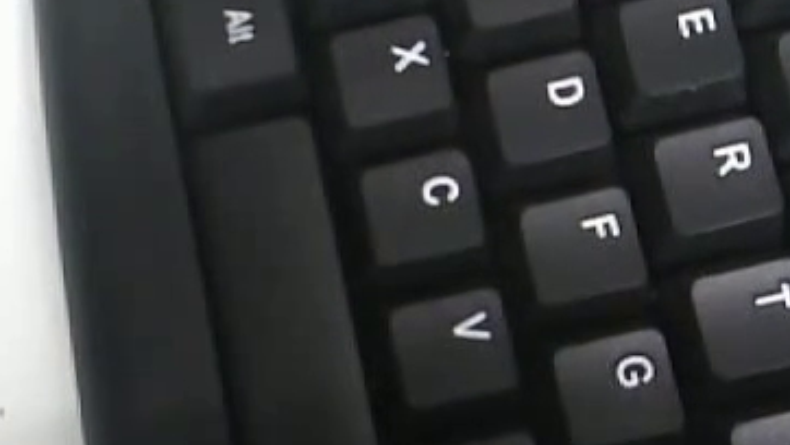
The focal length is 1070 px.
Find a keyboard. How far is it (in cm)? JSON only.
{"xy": [712, 195], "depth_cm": 13.8}
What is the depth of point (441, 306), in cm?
13.6
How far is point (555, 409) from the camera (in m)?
0.135
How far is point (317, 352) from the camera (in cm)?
13.7
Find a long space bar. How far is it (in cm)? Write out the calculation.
Location: (295, 382)
Opposite edges: (233, 413), (366, 388)
Size in the image = √((366 − 233)² + (413 − 388)²) = 135 px
Real size ≈ 1.8 cm
Depth = focal length × real size ÷ size in the image = 1070 × 1.8 ÷ 135 = 14.3 cm
